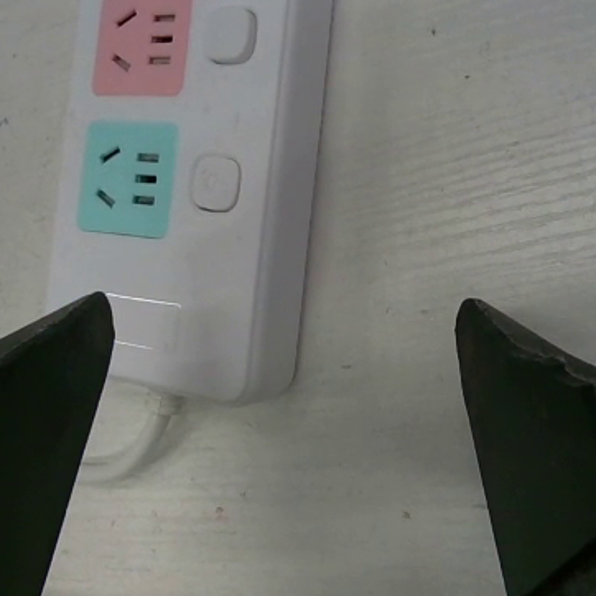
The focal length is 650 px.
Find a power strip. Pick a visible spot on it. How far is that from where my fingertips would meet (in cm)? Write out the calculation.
Where the fingertips would meet: at (282, 313), depth ≈ 14.9 cm
Power strip: at (260, 167), depth ≈ 17.5 cm
Ahead = object depth - fingertip depth = 17.5 - 14.9 = 2.6 cm
Right of the fingertips ≈ -0.7 cm
Down from the fingertips ≈ -3.7 cm
Total distance = √(ahead² + right² + down²) = √(2.6² + (-0.7)² + (-3.7)²) = 4.6 cm
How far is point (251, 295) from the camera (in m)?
0.174
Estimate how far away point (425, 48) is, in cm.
18.9
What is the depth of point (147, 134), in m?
0.191
